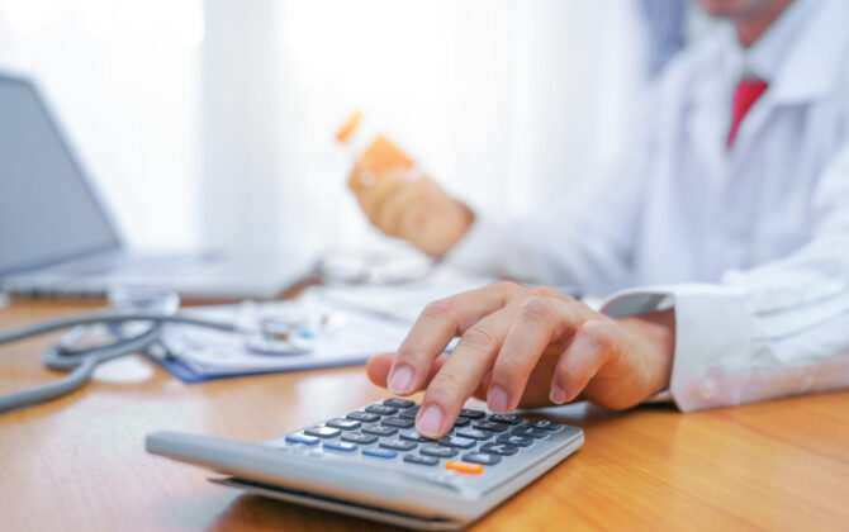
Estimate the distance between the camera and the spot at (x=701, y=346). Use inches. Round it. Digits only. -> 25
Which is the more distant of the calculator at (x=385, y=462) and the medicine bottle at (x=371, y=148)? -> medicine bottle
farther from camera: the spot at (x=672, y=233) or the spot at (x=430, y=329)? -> spot at (x=672, y=233)
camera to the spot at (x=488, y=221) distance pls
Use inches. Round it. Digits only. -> 47
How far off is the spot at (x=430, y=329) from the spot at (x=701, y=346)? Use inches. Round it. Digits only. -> 7
